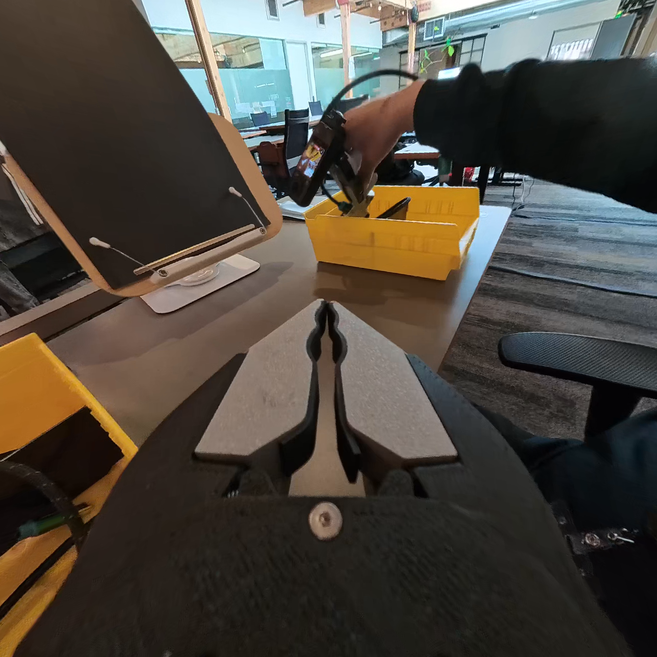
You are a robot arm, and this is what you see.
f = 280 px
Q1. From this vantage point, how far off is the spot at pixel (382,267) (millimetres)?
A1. 505 mm.

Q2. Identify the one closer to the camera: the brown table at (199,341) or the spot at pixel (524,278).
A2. The brown table at (199,341).

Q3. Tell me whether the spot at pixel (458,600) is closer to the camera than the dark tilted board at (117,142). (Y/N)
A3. Y.

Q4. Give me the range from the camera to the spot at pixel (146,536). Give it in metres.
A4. 0.051 m.

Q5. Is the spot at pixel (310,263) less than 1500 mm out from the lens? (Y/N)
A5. Y.

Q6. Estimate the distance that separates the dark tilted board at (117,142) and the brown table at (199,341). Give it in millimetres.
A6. 318 mm.

